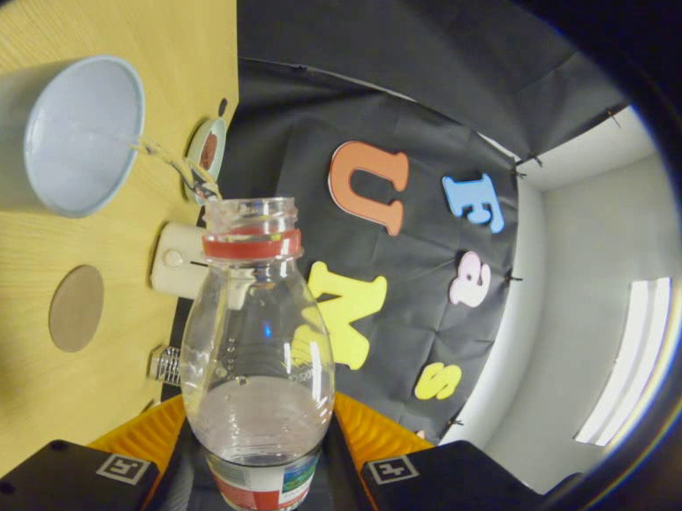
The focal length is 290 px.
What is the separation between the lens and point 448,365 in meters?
1.157

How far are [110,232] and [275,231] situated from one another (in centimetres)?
32.9

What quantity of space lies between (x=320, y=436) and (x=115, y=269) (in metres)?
0.372

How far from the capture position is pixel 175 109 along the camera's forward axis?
368 millimetres

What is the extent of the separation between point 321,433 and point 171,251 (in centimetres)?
39.9

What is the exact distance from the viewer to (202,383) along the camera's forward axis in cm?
7.8

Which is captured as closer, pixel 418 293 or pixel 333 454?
pixel 333 454

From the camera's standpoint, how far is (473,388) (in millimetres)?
1269

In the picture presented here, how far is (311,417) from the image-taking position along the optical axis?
0.283 ft

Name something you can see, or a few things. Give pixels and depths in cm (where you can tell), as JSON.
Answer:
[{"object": "round brown coaster", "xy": [76, 307], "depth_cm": 21.7}, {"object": "pale blue cup", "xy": [40, 140]}, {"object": "thin clear stream", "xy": [168, 161]}, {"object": "clear plastic bottle", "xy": [256, 348]}, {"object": "small round dish", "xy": [207, 148], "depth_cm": 49.4}]

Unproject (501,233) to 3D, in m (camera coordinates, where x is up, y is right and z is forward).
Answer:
(0.143, 0.834, 1.318)

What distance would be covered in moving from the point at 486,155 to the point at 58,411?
1.743m

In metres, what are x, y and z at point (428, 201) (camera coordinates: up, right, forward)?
(0.238, 0.346, 1.079)

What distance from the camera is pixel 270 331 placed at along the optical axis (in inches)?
3.27

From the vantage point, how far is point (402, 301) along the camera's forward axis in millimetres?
1012

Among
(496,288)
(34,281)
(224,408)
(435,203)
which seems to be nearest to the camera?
(224,408)

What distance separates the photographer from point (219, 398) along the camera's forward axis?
0.252ft

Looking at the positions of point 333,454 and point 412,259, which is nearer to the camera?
point 333,454
